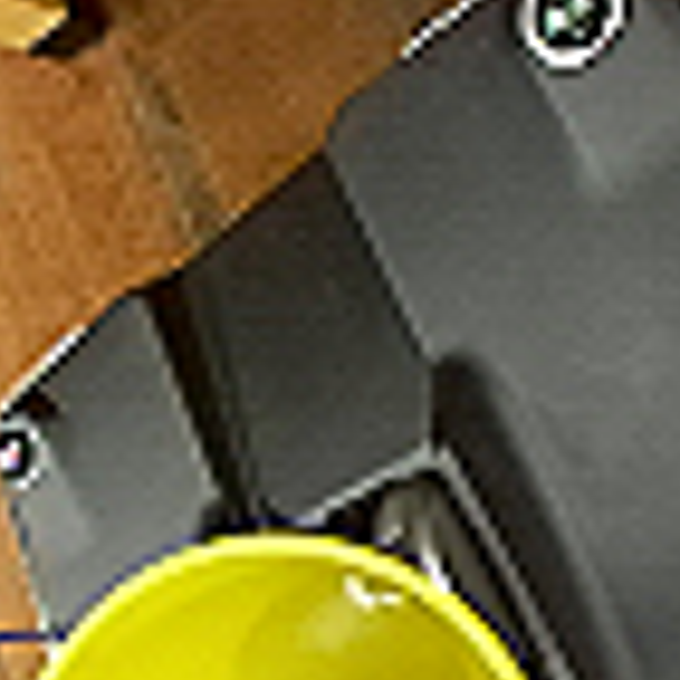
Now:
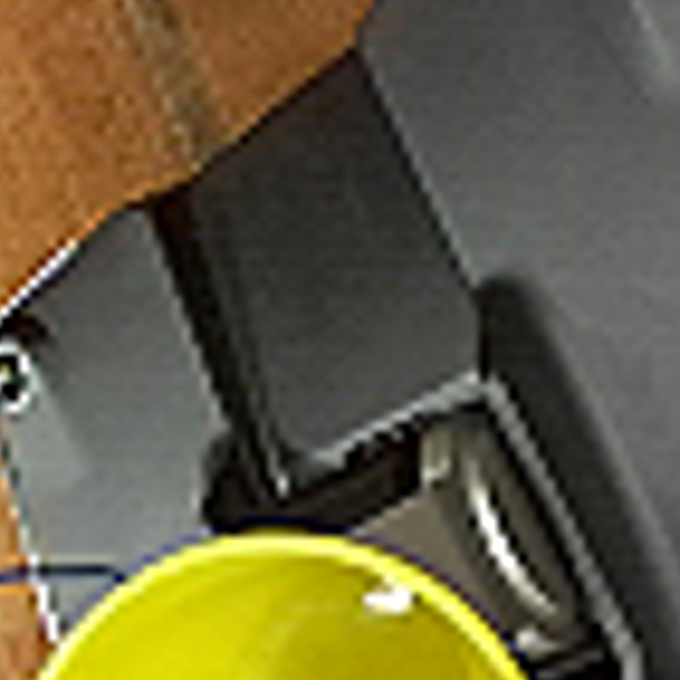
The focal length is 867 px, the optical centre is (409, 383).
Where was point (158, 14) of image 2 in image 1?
[161, 109]
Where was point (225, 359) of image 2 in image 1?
[215, 429]
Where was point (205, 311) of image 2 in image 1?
[197, 387]
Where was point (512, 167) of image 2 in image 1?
[461, 258]
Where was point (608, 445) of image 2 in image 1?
[550, 508]
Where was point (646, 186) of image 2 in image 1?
[577, 274]
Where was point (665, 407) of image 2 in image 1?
[600, 472]
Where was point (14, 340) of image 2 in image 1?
[26, 416]
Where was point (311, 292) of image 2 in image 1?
[292, 369]
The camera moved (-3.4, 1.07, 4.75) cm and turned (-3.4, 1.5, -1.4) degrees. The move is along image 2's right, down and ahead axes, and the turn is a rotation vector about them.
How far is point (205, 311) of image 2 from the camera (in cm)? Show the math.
Match in image 1: (197, 387)
Lens distortion: small
With the camera's turn undone = (197, 387) rotated by (3.4, -1.5, 1.4) degrees = (173, 330)
Parallax in x = 173 - 205 = -32 px
Pixels from centre = 173 - 409 = -236 px
Depth = (focal length * move right - pixels from centre * move ahead) / parallax = (867 * (-3.4) - (-236) * 4.75) / (-32) = (-2947.8 - (-1121)) / (-32) = -1826.8 / (-32) = 57.1 cm
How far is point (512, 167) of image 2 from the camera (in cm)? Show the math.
Match in image 1: (461, 258)
Lens distortion: small
With the camera's turn undone = (461, 258) rotated by (3.4, -1.5, 1.4) degrees = (442, 206)
Parallax in x = 442 - 512 = -70 px
Pixels from centre = 442 - 409 = 33 px
Depth = (focal length * move right - pixels from centre * move ahead) / parallax = (867 * (-3.4) - 33 * 4.75) / (-70) = (-2947.8 - 156.75) / (-70) = -3104.55 / (-70) = 44.4 cm
